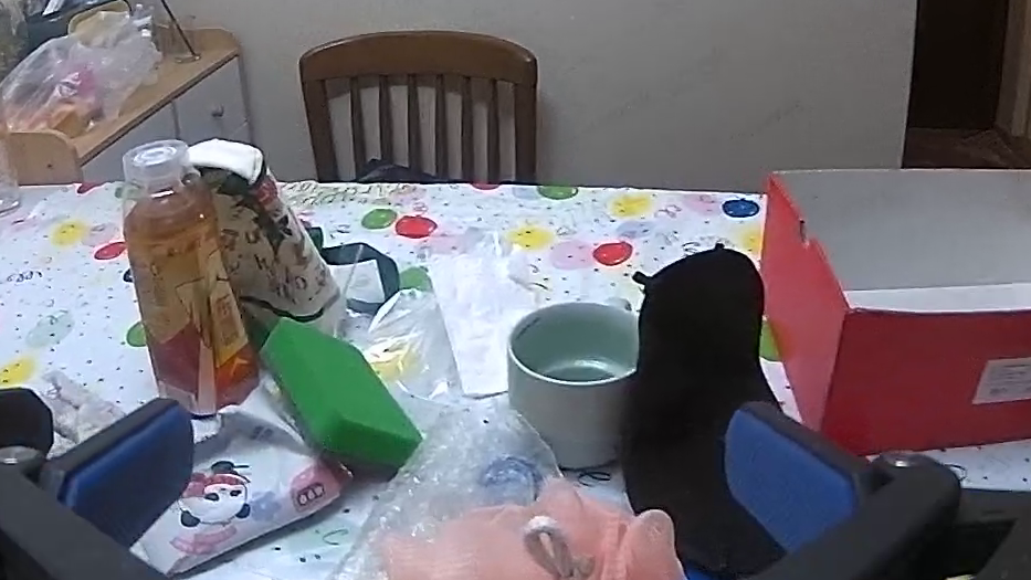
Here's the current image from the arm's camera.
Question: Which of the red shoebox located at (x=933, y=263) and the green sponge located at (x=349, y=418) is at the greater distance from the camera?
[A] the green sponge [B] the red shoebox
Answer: B

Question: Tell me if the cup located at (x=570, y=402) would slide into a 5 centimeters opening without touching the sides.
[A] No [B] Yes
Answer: A

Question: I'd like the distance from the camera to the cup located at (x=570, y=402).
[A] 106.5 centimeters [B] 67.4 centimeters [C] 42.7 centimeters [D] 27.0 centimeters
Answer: C

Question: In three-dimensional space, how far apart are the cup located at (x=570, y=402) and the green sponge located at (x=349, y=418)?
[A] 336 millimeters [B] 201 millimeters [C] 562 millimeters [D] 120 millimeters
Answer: D

